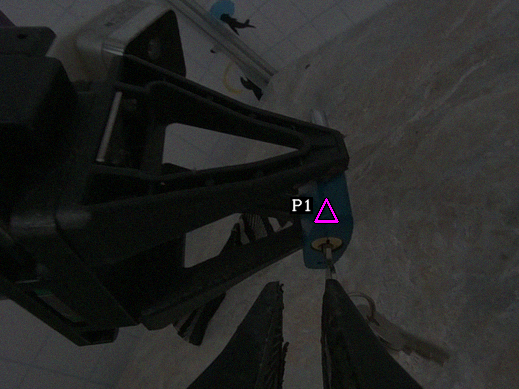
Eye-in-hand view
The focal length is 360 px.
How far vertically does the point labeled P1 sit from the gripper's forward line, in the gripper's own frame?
up by 15 mm
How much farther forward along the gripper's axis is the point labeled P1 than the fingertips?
21 mm
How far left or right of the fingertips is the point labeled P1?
right by 7 mm
